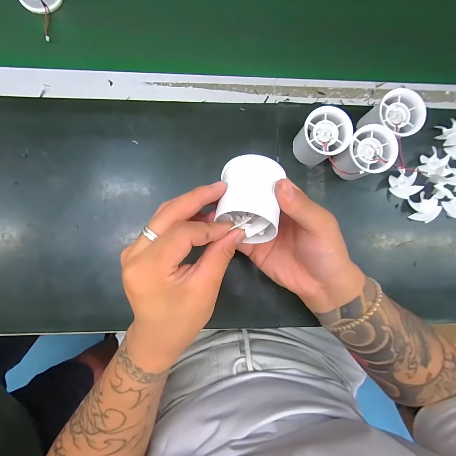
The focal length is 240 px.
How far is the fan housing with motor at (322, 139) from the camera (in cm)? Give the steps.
Edges: (293, 138), (352, 138)
Physical span ≈ 7.3 cm
Apparent span = 352 - 293 = 59 px
Depth = focal length · physical span / apparent span = 240 · 7.3 / 59 = 29.7 cm
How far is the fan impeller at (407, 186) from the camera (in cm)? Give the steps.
Edges: (389, 188), (423, 188)
Physical span ≈ 4.7 cm
Apparent span = 423 - 389 = 34 px
Depth = focal length · physical span / apparent span = 240 · 4.7 / 34 = 33.2 cm
